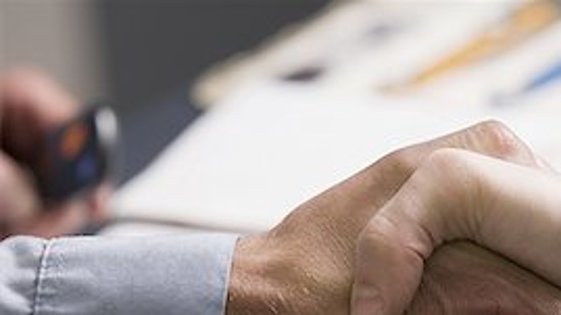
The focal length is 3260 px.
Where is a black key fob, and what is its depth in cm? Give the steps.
Pixel: (78, 155)
Opposite edges: (44, 199), (111, 111)
Size in the image = √((111 - 44)² + (199 - 111)²) = 111 px
Physical size ≈ 7.4 cm
Distance from the camera = focal length × physical size / size in the image = 3260 × 7.4 / 111 = 217.3 cm
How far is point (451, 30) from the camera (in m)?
2.475
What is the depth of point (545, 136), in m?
2.219
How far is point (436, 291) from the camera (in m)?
1.638
